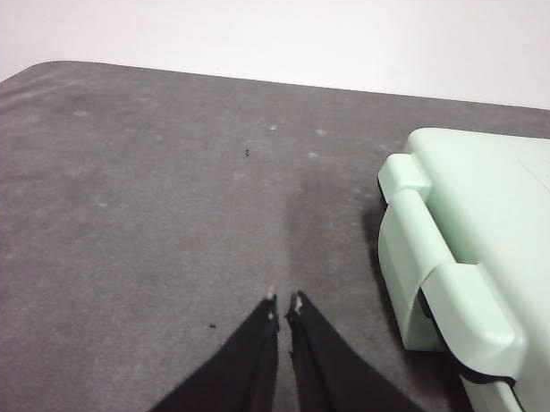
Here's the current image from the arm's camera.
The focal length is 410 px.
how far between the spot at pixel x=408, y=225 and the spot at pixel x=510, y=45
A: 219.0cm
B: 55.9cm
C: 433.5cm
D: 110.6cm
=> B: 55.9cm
The spot at pixel x=345, y=398 — depth?
A: 1.4cm
B: 7.0cm
C: 4.1cm
D: 2.4cm
=> B: 7.0cm
Please determine how far apart the spot at pixel x=262, y=322 and the spot at pixel x=420, y=295 are.
A: 14.5cm
B: 24.3cm
=> A: 14.5cm
How far off is the spot at pixel x=420, y=295 from whoever took this picture?
A: 39.7cm
B: 21.7cm
=> B: 21.7cm
Compute the depth of the spot at pixel x=180, y=128 in camera coordinates.
A: 49.2cm
B: 11.5cm
C: 23.8cm
=> A: 49.2cm
Give me the depth of the spot at pixel x=262, y=322.
A: 9.9cm
B: 47.6cm
C: 16.7cm
D: 28.2cm
=> A: 9.9cm
